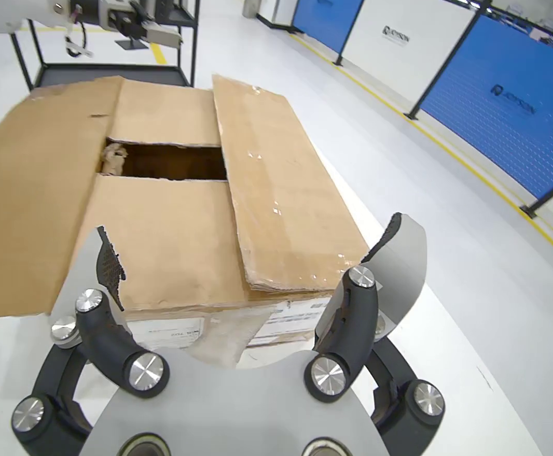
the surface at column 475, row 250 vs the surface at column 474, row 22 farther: the surface at column 474, row 22
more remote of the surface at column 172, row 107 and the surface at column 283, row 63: the surface at column 283, row 63
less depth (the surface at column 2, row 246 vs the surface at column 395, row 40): the surface at column 2, row 246
